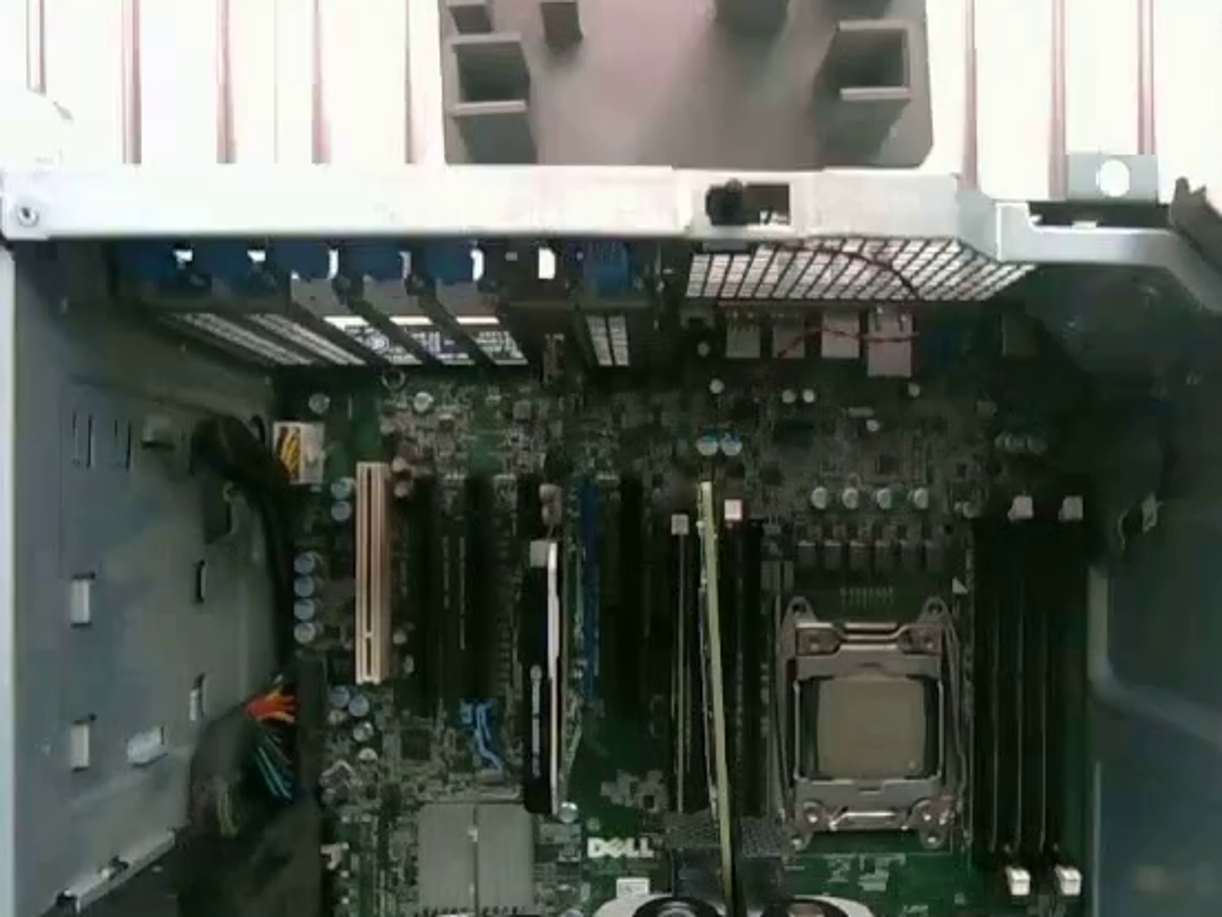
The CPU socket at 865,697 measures 7.0 centimeters across.
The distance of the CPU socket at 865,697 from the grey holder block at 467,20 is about 31.7 centimeters.
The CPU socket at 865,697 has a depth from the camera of 34.9 centimeters.
